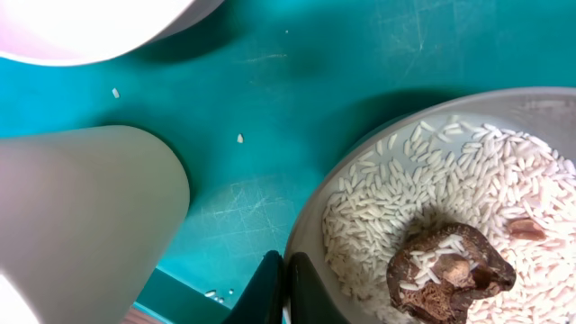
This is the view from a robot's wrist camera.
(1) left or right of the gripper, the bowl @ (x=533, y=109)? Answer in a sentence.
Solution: Compared with the jaws, the bowl @ (x=533, y=109) is off to the right.
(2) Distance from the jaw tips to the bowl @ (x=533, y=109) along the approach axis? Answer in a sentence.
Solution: The gripper's remaining advance to be level with the bowl @ (x=533, y=109) is 0.024 m.
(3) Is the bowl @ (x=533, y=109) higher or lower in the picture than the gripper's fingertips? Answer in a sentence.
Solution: The bowl @ (x=533, y=109) is higher in the picture.
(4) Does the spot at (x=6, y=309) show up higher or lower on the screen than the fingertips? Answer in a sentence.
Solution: The spot at (x=6, y=309) is lower in the camera image.
